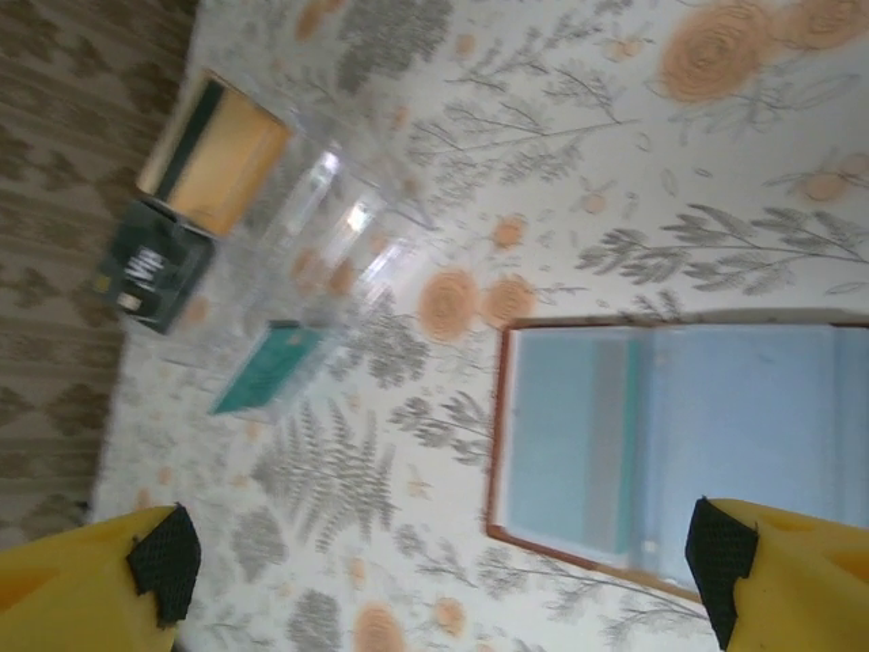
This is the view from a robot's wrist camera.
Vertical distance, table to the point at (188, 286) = 0.079 meters
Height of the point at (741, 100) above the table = 0.000 meters
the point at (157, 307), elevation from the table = 0.087 meters
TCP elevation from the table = 0.148 meters
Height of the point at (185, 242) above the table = 0.092 meters
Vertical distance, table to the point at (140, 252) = 0.108 meters
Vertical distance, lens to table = 0.223 meters
